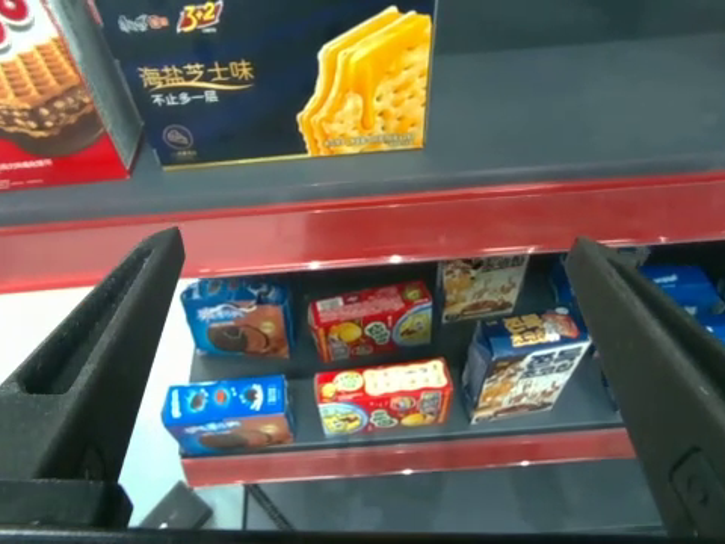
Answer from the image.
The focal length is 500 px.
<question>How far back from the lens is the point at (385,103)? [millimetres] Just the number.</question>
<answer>260</answer>
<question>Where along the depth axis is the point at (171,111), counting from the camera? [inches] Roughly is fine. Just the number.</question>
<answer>10</answer>
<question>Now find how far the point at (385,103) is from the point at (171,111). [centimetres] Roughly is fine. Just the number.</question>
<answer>11</answer>
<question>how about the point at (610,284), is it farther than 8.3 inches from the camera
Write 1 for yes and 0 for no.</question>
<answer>0</answer>
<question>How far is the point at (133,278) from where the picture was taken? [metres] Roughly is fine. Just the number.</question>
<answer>0.10</answer>
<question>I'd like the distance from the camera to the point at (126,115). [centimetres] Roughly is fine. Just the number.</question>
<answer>27</answer>
